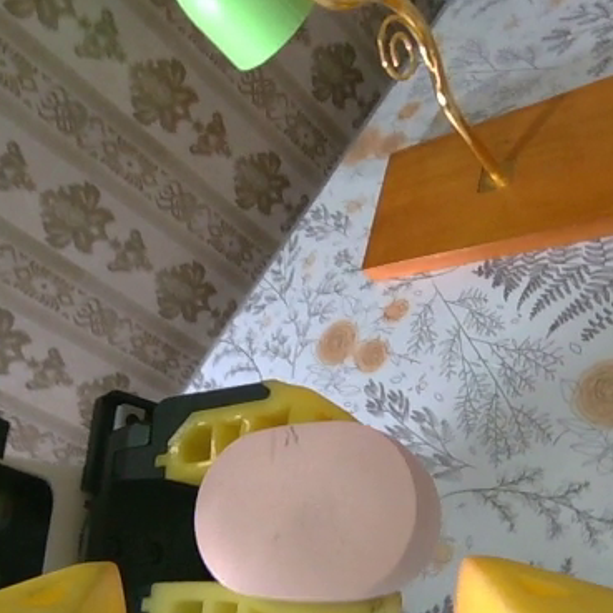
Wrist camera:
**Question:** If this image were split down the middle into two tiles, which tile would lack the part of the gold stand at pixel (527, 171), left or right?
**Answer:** left

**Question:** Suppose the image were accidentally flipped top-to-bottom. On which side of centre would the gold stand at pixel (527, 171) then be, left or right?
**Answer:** right

